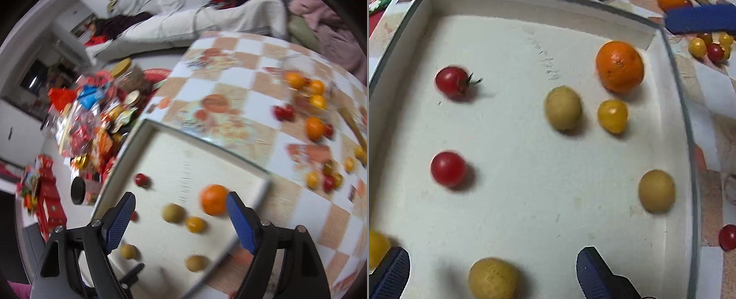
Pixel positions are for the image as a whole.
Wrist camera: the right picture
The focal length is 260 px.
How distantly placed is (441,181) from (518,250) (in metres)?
0.06

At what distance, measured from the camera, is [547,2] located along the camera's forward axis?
7.93 inches

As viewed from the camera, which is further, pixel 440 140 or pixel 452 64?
pixel 452 64

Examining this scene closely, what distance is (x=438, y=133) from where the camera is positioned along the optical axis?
6.26 inches

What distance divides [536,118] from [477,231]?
3.24 inches

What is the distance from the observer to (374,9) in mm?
432

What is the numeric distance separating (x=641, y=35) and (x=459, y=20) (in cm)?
16.5

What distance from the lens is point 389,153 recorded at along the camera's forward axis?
0.15 m

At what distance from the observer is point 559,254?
14.6 cm

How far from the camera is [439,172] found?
13.1cm

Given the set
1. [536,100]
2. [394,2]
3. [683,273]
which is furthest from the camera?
[394,2]

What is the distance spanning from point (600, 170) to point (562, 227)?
46mm

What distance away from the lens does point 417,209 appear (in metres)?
0.14

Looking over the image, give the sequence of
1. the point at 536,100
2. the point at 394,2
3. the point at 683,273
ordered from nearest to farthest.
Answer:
the point at 683,273
the point at 536,100
the point at 394,2

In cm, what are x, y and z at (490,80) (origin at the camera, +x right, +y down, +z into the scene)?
(-4.3, -5.1, 18.3)

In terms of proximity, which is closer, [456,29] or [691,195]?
[691,195]

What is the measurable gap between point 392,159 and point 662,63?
22.2cm

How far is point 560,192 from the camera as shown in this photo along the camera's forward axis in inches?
6.32

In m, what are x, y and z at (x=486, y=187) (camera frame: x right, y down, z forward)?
(-0.039, 0.022, 0.152)

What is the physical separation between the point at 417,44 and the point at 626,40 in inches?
7.31

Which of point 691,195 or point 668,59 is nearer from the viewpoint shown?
point 691,195

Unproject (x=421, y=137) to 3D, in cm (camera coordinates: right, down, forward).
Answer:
(-8.4, -0.9, 15.6)

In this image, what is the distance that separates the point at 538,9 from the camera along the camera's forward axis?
0.21 metres
